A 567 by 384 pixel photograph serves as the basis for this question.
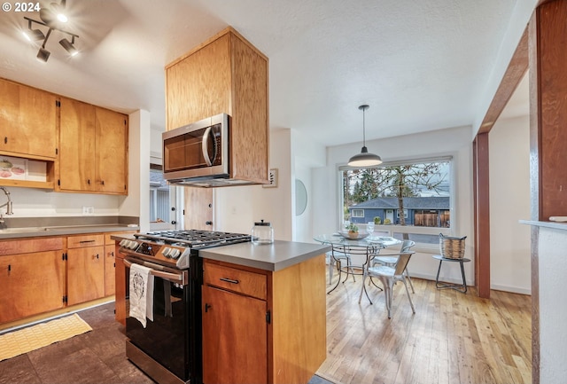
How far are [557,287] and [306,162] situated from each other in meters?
3.95

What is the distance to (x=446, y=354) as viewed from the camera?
201cm

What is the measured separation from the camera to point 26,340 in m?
2.18

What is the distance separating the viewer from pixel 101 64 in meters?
2.21

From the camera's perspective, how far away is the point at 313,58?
2113 mm

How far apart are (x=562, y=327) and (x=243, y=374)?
1.41 m

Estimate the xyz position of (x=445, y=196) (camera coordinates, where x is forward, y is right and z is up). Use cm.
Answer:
(405, 260, -7)

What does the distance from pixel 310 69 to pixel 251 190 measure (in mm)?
2557

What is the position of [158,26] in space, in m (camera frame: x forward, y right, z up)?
(1.75, -0.87, 1.15)

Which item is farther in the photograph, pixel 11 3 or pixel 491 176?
pixel 491 176

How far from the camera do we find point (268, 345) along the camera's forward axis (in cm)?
127

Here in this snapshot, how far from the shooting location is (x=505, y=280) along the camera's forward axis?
3.48m

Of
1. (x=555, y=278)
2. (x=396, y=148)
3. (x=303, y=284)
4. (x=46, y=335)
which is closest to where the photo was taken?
(x=555, y=278)

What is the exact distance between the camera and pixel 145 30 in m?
1.79

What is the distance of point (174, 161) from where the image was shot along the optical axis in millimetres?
2045

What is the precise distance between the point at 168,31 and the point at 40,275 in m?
2.64

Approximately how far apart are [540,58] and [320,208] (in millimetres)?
4100

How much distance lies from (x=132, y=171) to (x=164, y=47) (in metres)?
1.96

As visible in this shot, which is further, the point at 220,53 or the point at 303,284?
the point at 220,53

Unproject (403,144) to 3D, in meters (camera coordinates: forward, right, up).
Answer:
(4.31, 2.05, 0.82)

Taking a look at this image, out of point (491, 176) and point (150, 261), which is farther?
point (491, 176)

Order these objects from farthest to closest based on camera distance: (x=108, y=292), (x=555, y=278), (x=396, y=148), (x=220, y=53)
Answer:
(x=396, y=148)
(x=108, y=292)
(x=220, y=53)
(x=555, y=278)

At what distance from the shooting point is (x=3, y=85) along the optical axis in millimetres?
2457
